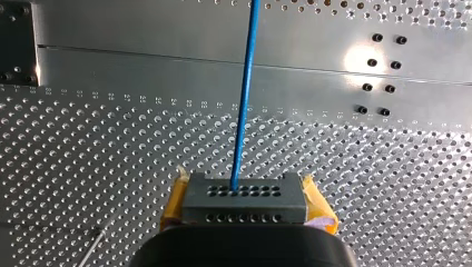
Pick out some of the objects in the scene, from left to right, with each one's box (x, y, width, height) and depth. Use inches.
black metal plate: [0, 1, 38, 85], 16.3 in
black screw: [0, 72, 13, 9], 16.5 in
black screw: [396, 36, 11, 8], 16.1 in

